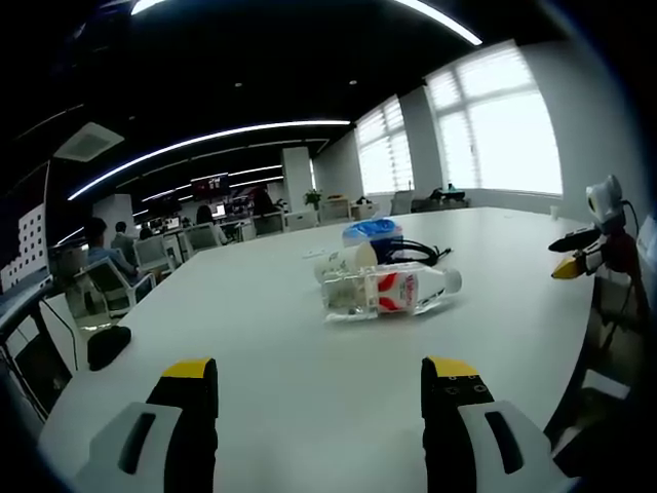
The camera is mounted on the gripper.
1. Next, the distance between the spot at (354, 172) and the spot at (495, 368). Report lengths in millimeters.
approx 6110 millimeters
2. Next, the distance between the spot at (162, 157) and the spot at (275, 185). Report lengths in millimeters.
approx 3379 millimeters
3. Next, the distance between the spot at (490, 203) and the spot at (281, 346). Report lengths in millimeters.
approx 2663 millimeters
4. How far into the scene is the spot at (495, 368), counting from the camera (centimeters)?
13.1 centimeters, roughly.
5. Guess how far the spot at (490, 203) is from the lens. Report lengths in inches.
It's 74.9 inches away.
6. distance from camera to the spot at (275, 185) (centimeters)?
I'd estimate 595.2 centimeters.
